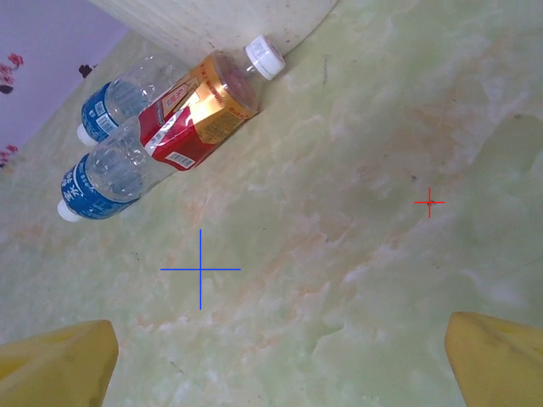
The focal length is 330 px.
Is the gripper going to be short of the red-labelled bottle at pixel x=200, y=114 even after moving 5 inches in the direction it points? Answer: yes
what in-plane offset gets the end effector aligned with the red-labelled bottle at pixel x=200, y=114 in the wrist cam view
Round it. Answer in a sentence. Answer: The sideways and vertical offset from the gripper's axis to the red-labelled bottle at pixel x=200, y=114 is 2 inches left and 1 inch up.
